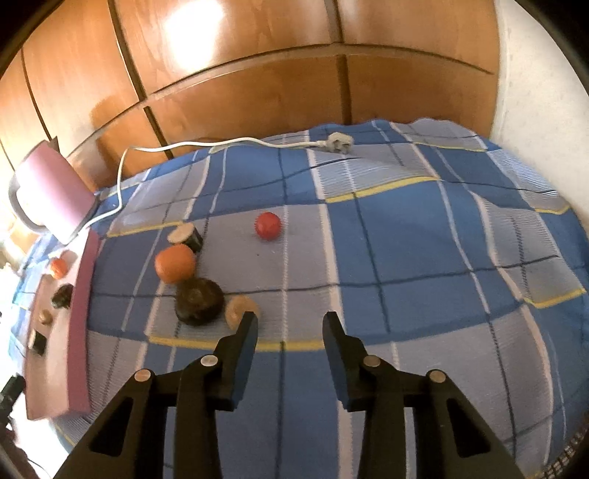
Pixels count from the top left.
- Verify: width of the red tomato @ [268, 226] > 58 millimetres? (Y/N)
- N
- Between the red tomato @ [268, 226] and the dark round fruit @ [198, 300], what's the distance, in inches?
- about 3.7 inches
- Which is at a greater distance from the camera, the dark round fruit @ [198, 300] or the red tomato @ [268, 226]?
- the red tomato
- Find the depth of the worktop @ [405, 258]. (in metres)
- about 0.182 metres
